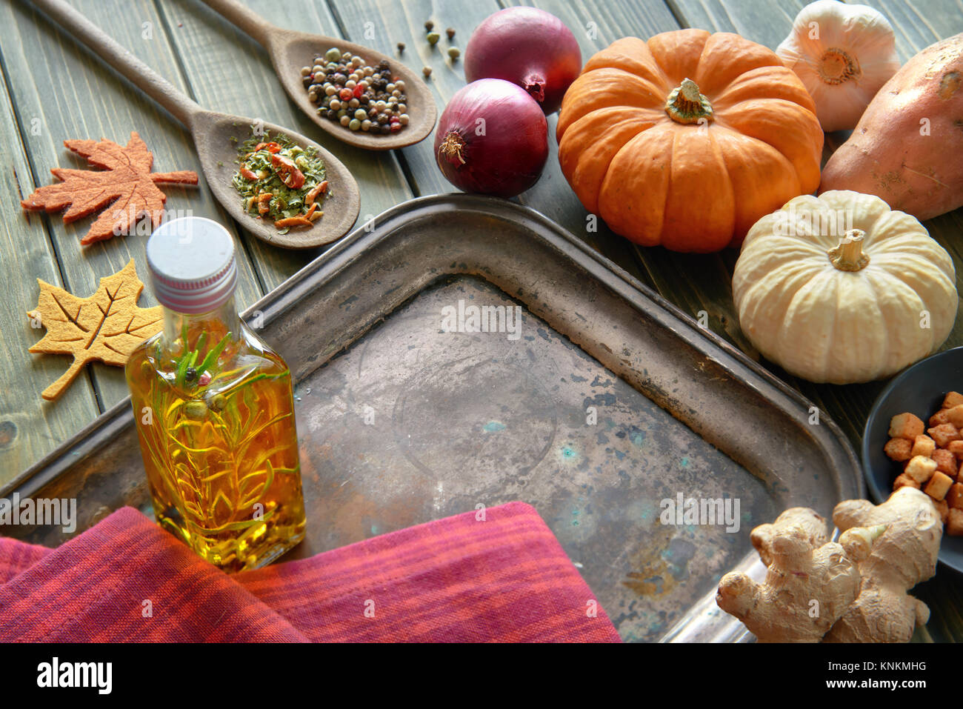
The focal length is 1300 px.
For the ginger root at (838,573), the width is six centimetres.
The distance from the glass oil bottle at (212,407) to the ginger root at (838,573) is twenty-six centimetres.
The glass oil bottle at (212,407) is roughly six centimetres across.
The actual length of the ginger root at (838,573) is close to nine centimetres.
